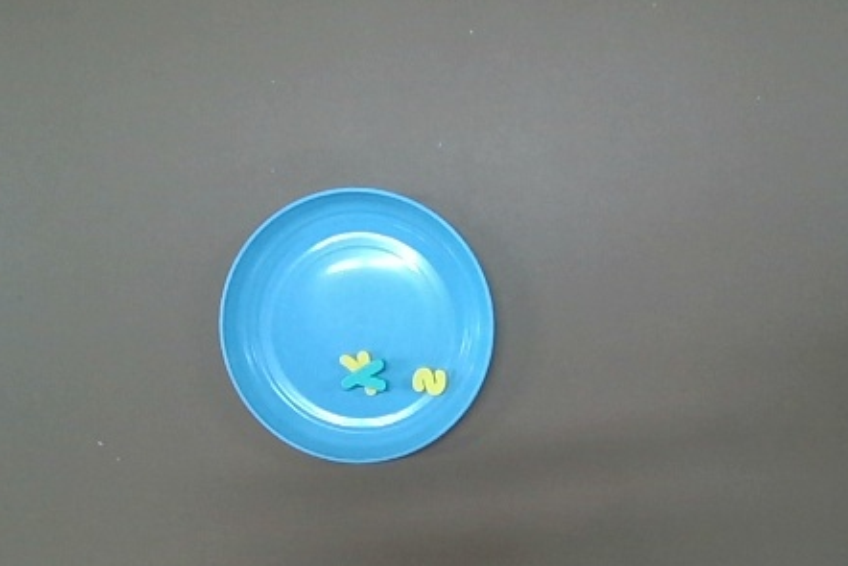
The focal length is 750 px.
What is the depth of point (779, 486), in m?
0.561
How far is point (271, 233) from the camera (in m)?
0.533
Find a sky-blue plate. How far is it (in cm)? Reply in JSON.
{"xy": [302, 269], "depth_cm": 54.7}
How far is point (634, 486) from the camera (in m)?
0.562
